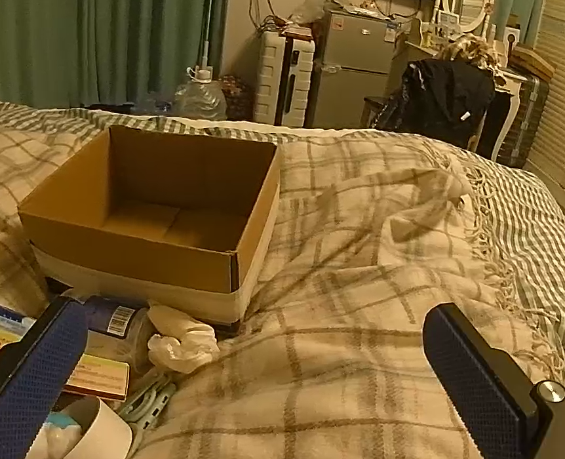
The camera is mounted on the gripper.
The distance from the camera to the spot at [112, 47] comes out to 7.1 feet.
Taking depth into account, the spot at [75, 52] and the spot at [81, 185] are 7.2 feet apart.
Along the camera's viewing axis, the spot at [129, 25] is 6.9 feet out.
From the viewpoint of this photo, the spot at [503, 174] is 2.3 feet away.
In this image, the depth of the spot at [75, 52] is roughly 6.7 feet.
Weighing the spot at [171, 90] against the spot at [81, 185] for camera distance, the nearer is the spot at [81, 185].
